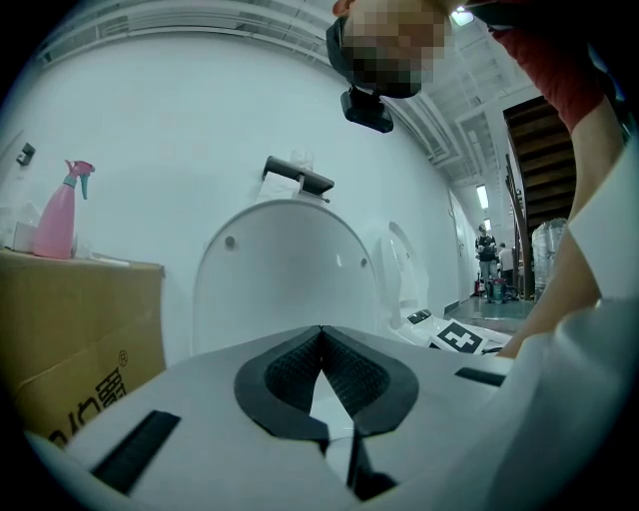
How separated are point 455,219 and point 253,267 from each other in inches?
139.96

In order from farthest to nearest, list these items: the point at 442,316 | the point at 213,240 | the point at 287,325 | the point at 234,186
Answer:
the point at 442,316, the point at 234,186, the point at 287,325, the point at 213,240

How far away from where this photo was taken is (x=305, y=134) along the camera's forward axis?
0.728 m

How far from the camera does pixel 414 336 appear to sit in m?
0.488

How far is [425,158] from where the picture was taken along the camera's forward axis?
1.927 m

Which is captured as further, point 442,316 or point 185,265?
point 442,316

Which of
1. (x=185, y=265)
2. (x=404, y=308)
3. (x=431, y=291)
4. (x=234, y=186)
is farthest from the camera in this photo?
(x=431, y=291)

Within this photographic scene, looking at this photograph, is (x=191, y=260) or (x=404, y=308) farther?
(x=404, y=308)

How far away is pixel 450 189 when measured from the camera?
8.233 feet

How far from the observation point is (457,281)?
1.903m

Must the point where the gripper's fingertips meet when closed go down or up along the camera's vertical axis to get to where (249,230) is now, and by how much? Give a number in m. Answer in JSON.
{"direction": "up", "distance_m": 0.094}

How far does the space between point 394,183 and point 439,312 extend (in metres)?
1.451

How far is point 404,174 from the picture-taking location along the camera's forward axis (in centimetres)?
129.4

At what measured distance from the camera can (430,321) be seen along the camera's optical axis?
0.627 m

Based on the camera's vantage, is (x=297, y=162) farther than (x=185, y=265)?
Yes

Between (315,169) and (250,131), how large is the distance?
0.377 m

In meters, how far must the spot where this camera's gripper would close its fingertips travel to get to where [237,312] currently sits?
0.167

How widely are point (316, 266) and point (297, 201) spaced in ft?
0.469

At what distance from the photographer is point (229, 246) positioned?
22.1 centimetres

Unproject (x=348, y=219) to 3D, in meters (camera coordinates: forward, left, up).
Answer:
(0.787, -0.164, 0.187)

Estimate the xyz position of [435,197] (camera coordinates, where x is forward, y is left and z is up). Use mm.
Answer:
(1768, -1686, 816)

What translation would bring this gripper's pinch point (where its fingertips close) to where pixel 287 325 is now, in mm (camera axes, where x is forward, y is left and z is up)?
(131, 62, -71)

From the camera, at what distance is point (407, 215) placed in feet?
3.808

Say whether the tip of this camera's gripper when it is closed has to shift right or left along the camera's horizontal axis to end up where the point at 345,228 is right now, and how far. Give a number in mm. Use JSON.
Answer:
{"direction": "right", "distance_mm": 57}

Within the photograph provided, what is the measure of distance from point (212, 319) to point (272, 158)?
0.557 m

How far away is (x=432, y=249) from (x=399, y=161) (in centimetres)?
98.3

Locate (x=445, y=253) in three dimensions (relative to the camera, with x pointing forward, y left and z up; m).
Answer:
(1.643, -1.682, 0.010)
